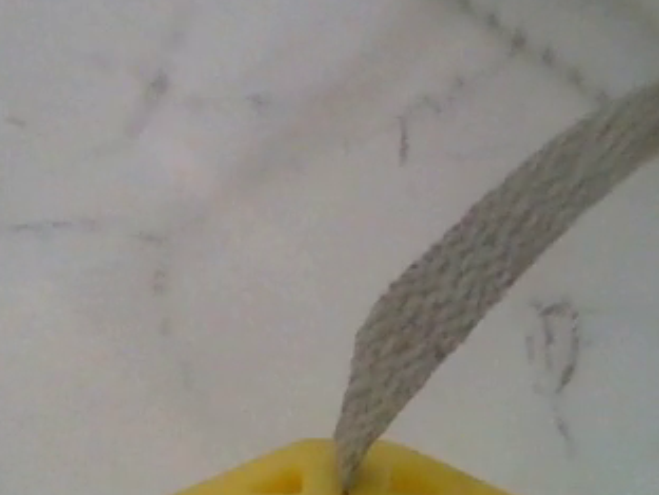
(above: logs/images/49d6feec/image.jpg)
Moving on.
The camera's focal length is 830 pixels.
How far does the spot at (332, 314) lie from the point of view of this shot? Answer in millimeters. 123 mm
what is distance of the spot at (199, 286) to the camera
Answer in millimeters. 125 mm
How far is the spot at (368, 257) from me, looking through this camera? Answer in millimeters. 123 mm
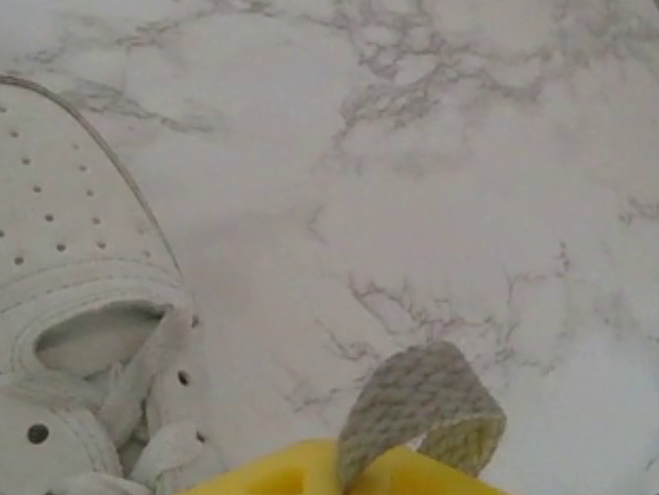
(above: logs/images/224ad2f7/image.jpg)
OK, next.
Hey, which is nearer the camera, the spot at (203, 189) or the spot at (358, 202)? the spot at (203, 189)
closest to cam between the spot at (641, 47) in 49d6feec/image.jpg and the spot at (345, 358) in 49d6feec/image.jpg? the spot at (641, 47) in 49d6feec/image.jpg
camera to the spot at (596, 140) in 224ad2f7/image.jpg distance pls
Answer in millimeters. 474 mm
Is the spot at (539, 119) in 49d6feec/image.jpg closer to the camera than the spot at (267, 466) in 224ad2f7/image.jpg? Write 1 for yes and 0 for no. 0
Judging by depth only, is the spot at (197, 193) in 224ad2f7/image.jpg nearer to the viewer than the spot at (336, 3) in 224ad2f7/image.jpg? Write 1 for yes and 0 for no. 1
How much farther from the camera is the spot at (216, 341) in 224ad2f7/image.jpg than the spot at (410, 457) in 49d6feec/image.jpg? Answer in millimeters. 180 mm
